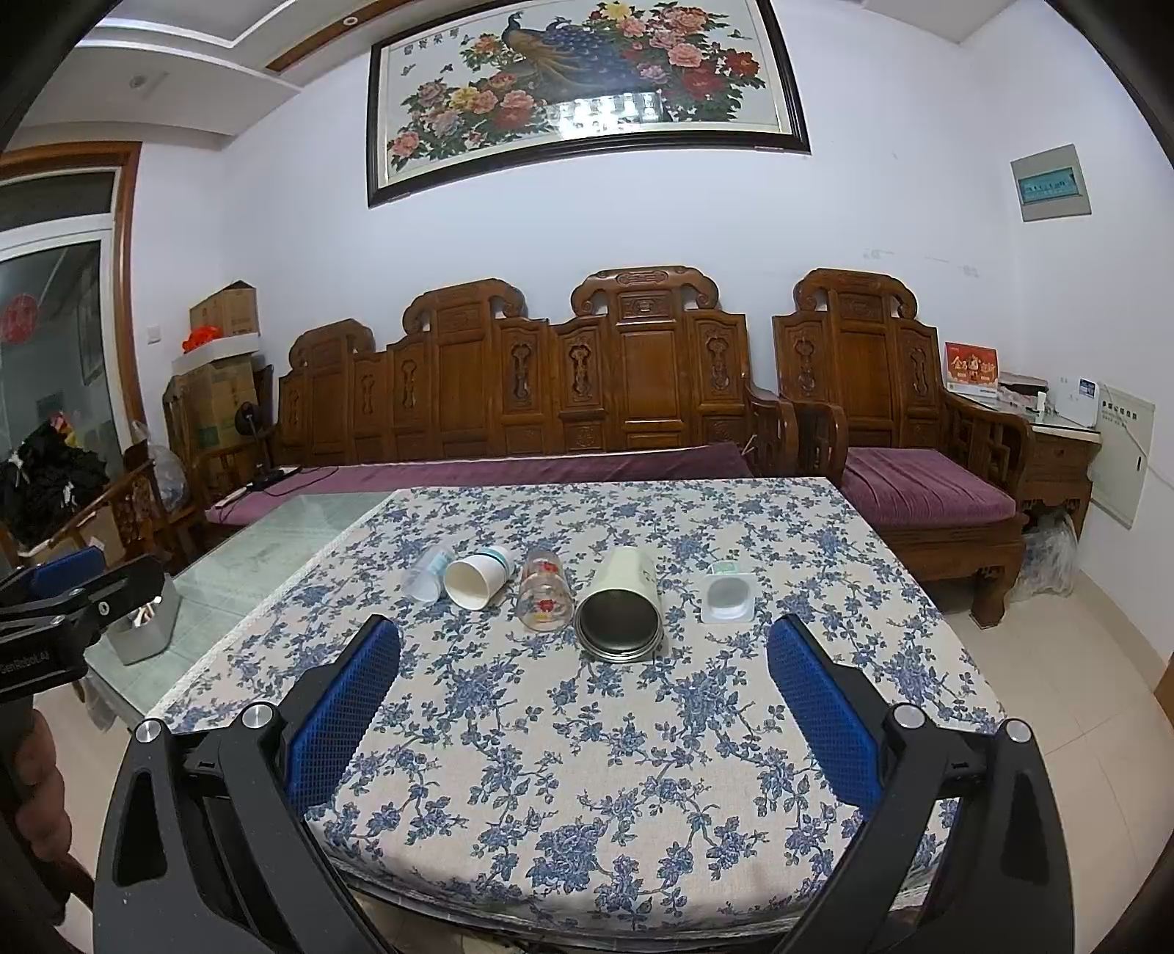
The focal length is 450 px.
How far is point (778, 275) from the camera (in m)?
1.387
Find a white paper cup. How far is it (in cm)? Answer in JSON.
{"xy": [475, 577], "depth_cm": 55.1}
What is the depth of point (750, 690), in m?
0.390
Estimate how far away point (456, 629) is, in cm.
52.7
